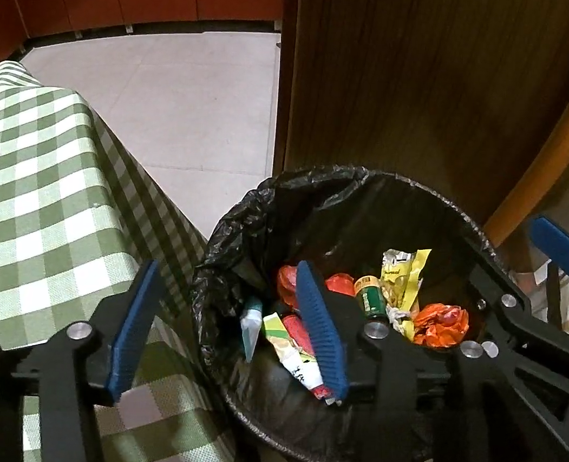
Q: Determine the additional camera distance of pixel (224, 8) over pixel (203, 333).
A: 43.4 inches
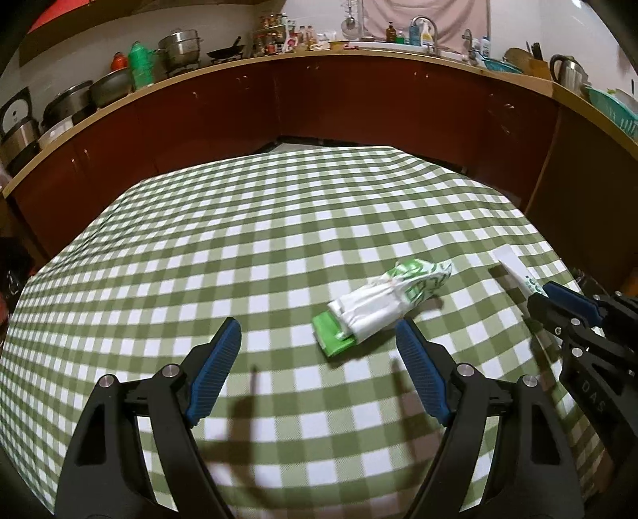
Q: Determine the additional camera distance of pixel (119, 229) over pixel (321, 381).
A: 5.6 inches
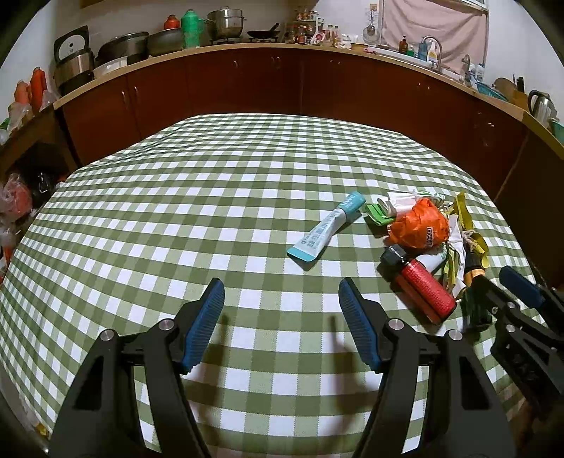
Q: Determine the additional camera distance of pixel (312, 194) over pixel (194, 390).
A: 4.9 inches
